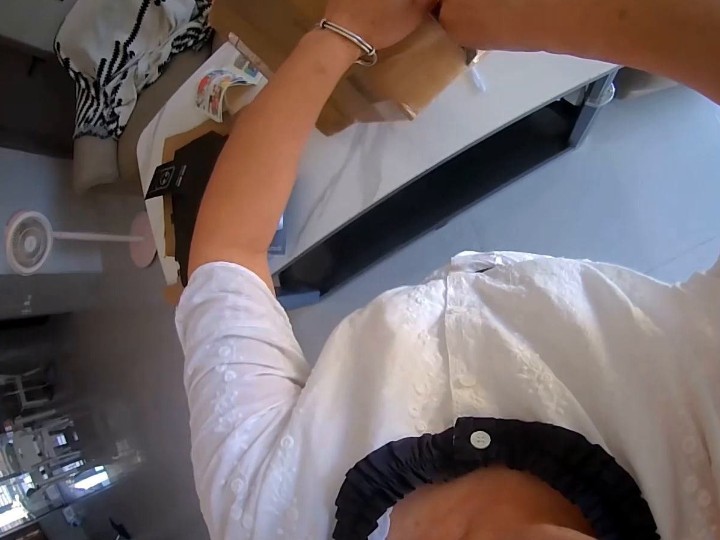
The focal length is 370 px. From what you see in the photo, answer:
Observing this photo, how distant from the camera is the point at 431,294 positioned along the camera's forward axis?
280 mm

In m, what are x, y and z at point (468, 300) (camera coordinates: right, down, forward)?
(0.081, 0.023, 0.266)

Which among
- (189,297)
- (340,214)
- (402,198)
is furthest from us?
(402,198)

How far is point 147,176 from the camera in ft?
3.317

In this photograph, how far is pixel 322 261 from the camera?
54.82 inches

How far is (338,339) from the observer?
260mm

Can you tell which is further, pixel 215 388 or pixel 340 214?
pixel 340 214

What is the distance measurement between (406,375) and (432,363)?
0.027m

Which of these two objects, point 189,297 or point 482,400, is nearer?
point 482,400

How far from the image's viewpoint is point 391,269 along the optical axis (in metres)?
1.439

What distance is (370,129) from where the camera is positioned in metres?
0.693

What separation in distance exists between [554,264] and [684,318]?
0.118 m

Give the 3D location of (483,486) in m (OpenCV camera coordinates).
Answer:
(0.055, 0.106, 0.150)

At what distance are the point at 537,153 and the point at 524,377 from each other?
3.985ft

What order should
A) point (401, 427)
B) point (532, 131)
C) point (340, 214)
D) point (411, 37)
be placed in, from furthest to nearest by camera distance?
point (532, 131) → point (340, 214) → point (411, 37) → point (401, 427)

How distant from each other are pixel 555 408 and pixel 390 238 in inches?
49.52

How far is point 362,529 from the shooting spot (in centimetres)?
13.1

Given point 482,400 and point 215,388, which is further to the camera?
point 215,388

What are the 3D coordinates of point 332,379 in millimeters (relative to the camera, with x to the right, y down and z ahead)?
(-18, 66, 217)

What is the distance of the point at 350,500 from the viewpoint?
143 millimetres

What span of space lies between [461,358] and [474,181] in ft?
3.782

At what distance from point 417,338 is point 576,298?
10.8cm

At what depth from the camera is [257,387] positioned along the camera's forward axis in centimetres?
21.1
